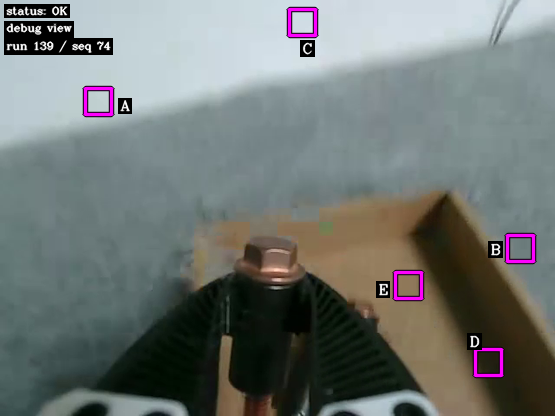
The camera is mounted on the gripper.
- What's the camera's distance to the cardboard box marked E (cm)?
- 23.9 cm.
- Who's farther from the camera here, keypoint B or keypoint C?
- Keypoint C.
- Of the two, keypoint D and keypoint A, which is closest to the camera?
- Keypoint D.
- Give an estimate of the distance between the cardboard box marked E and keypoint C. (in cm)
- 25.9 cm.
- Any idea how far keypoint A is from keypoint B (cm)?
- 35.6 cm.
